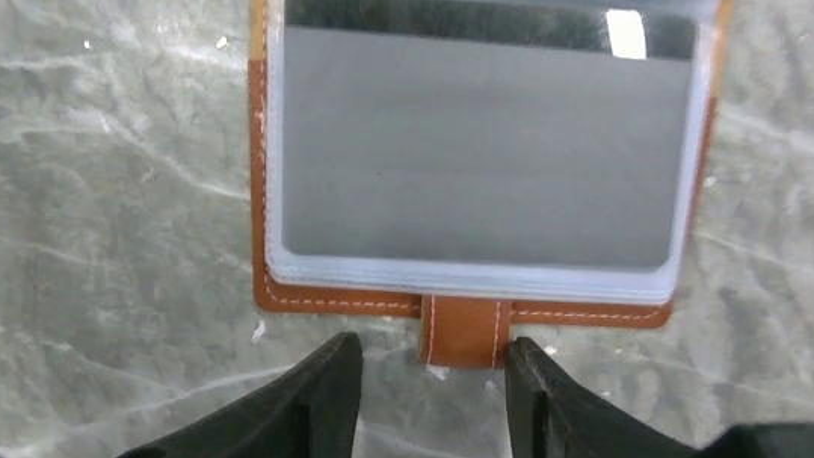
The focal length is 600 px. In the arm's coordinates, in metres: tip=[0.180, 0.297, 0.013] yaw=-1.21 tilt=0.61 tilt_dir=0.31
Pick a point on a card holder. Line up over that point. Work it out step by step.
Card holder: at (308, 271)
Where the gripper would land: (443, 340)
Gap right in the picture: about -0.031 m
Gap up in the picture: about 0.020 m
Picture right, in the arm's axes = (cos(yaw), sin(yaw)) = (cos(-1.21), sin(-1.21)) = (0.353, -0.936)
Picture up, in the arm's axes = (-sin(yaw), cos(yaw)) = (0.936, 0.353)
Move = gap right * picture right + gap up * picture up = -0.031 * (0.353, -0.936) + 0.020 * (0.936, 0.353) = (0.008, 0.036) m
New position = tip + move = (0.180, 0.297) + (0.008, 0.036) = (0.188, 0.333) m
Distance to move = sqrt(0.008^2 + 0.036^2) = 0.037 m
Lined up to begin with (within 0.02 m)? 0.037 >= 0.02, so no
